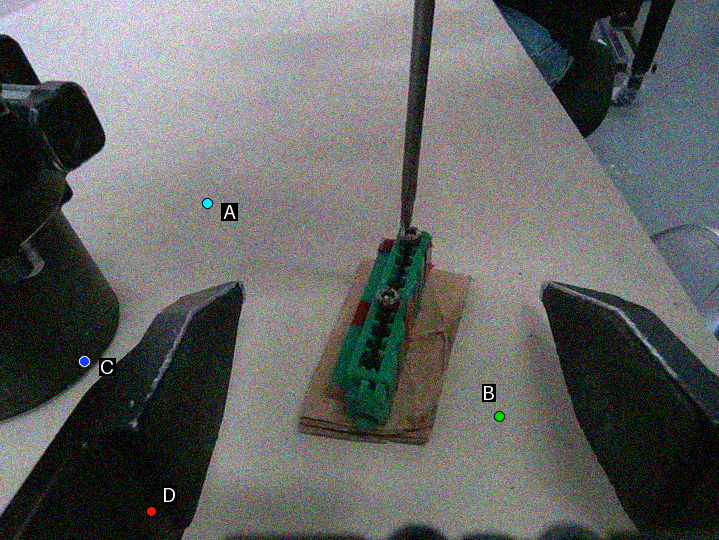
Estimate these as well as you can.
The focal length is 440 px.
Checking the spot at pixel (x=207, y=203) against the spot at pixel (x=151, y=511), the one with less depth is the spot at pixel (x=151, y=511).
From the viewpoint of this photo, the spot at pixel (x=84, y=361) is 10 centimeters away.
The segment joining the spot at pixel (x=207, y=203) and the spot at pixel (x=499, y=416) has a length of 11 centimeters.
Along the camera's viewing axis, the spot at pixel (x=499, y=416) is 9 centimeters out.
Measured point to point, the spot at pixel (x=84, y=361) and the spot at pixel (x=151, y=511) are 6 centimeters apart.
